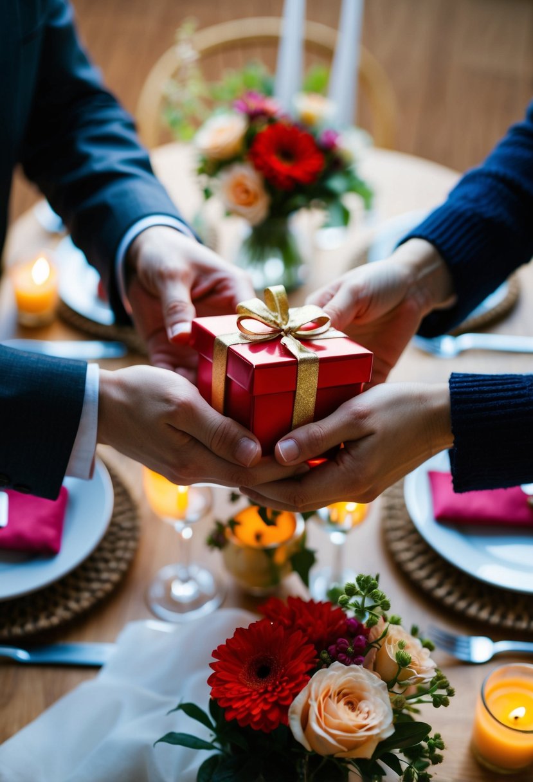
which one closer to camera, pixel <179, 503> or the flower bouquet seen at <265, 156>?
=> pixel <179, 503>
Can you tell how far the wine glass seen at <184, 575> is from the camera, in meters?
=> 1.113
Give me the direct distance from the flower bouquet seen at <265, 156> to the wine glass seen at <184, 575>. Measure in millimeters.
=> 524
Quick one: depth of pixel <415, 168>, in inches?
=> 68.7
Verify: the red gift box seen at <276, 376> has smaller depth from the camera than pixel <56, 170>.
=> Yes.
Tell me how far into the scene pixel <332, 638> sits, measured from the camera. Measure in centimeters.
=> 89.2
